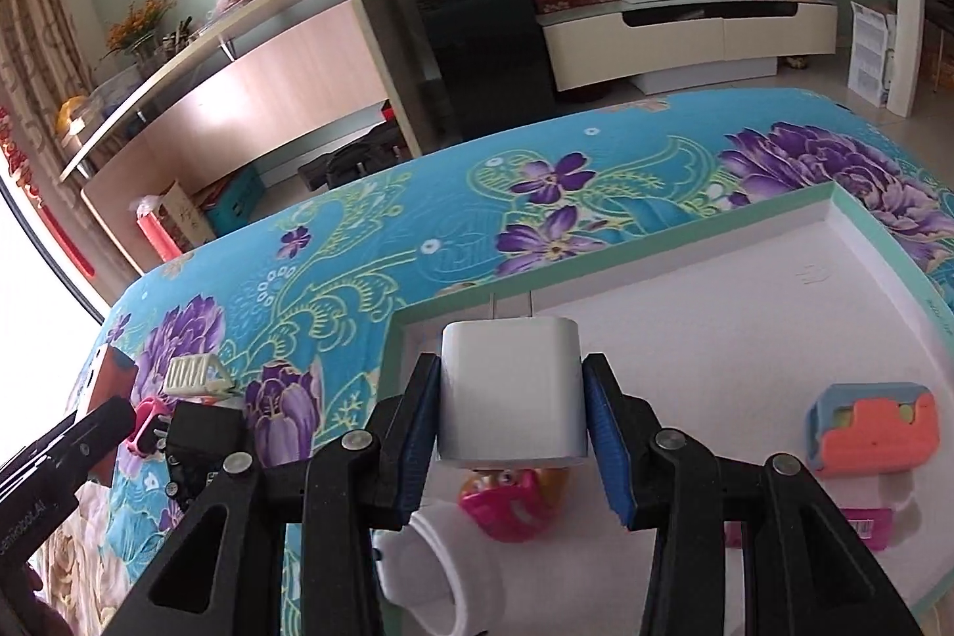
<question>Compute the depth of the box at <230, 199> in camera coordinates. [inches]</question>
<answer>Approximately 53.6 in</answer>
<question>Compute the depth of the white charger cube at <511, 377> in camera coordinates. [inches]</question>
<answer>Approximately 4.1 in</answer>
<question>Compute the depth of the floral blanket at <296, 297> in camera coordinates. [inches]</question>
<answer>Approximately 11.7 in</answer>
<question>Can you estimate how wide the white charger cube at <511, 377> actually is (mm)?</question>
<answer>Approximately 38 mm</answer>
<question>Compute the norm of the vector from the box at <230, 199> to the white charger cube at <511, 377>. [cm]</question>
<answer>Approximately 172.0 cm</answer>
